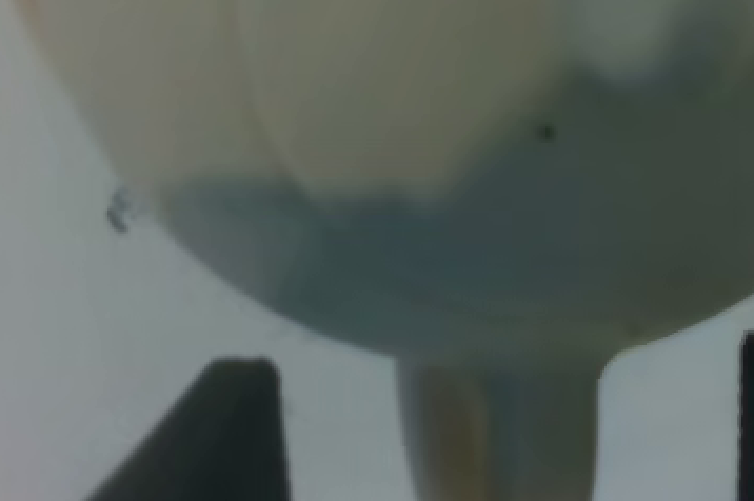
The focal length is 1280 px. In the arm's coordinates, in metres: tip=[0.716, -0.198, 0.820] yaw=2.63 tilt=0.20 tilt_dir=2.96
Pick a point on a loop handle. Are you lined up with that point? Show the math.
Loop handle: pixel (498, 497)
Going straight down, the gripper lands at: (401, 224)
Offset right in the picture ≈ 0.014 m
Offset up in the picture ≈ -0.046 m
Picture right, in the arm's axes = (cos(yaw), sin(yaw)) = (cos(2.63), sin(2.63)) = (-0.872, 0.490)
Picture up, in the arm's axes = (-sin(yaw), cos(yaw)) = (-0.490, -0.872)
Move = offset right × picture right + offset up × picture up = 0.014 × (-0.872, 0.490) + (-0.046) × (-0.490, -0.872) = (0.010, 0.047) m
Goal = tip + move = (0.716, -0.198) + (0.010, 0.047) = (0.726, -0.151) m
Distance to move = √(0.010² + 0.047²) = 0.048 m
Lined up (within 0.02 m)? 0.048 ≥ 0.02, so no
